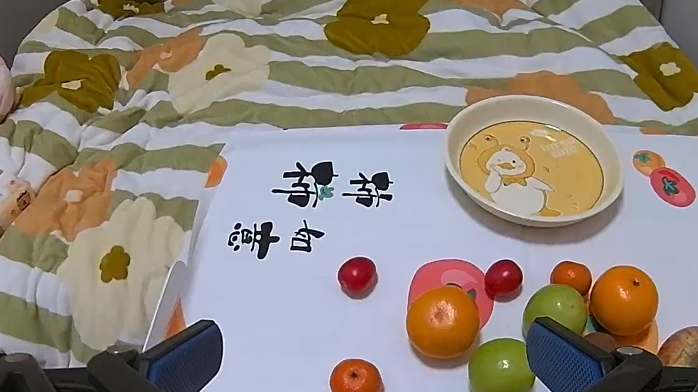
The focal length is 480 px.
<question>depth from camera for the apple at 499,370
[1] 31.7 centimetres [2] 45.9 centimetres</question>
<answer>[1] 31.7 centimetres</answer>
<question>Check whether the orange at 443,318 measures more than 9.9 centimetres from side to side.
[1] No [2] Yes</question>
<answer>[1] No</answer>
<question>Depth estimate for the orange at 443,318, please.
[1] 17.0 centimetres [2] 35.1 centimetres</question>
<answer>[2] 35.1 centimetres</answer>
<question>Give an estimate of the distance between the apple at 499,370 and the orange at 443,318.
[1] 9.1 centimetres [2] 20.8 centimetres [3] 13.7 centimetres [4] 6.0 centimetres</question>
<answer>[4] 6.0 centimetres</answer>
